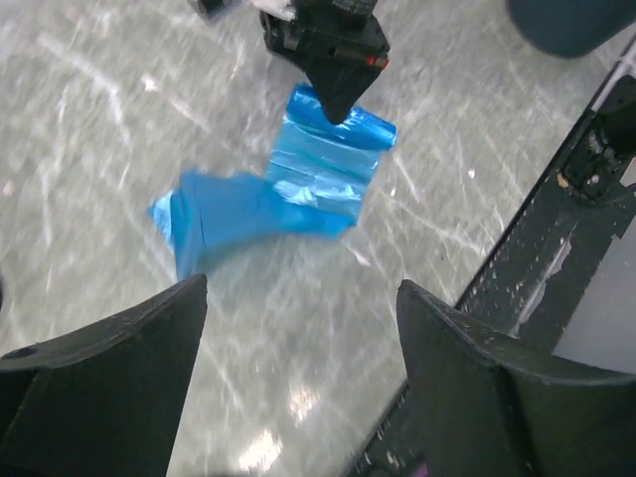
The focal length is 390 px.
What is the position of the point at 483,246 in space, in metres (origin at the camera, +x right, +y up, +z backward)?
(0.197, -0.007, -0.457)

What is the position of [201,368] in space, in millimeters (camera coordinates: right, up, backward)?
(-113, -125, -380)

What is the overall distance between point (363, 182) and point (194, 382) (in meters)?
0.266

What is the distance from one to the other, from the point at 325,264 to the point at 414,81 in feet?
0.850

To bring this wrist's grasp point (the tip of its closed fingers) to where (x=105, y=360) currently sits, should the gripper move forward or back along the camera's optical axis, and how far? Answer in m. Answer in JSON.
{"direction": "back", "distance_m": 0.070}

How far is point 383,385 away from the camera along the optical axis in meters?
0.407

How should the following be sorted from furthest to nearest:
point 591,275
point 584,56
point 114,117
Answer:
point 584,56 > point 591,275 > point 114,117

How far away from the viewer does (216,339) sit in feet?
1.270

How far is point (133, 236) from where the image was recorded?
0.391 m

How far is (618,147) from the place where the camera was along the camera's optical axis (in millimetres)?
492

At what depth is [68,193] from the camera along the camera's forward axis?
0.388 m

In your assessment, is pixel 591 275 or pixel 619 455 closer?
pixel 619 455

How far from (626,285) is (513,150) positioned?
0.218 meters

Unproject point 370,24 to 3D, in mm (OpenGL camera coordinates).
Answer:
(43, 176, -313)

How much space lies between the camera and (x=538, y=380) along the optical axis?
5.7cm

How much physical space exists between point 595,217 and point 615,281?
83 millimetres

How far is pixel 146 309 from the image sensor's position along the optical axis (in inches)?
4.24

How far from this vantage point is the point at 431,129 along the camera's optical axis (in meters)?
0.475

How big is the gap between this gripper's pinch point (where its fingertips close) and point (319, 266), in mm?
270

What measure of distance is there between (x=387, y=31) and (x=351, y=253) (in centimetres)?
29.3

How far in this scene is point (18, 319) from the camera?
1.180 feet

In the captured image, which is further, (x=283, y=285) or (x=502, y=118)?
(x=502, y=118)

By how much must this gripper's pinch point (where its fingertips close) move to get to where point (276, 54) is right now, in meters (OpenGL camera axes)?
(-0.025, 0.161, -0.148)

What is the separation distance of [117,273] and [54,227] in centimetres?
7.8

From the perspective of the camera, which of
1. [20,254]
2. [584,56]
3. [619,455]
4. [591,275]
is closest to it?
[619,455]

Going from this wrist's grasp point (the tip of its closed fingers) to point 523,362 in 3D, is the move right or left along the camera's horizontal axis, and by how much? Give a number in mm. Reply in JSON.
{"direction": "right", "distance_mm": 45}

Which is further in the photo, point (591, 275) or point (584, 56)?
point (584, 56)
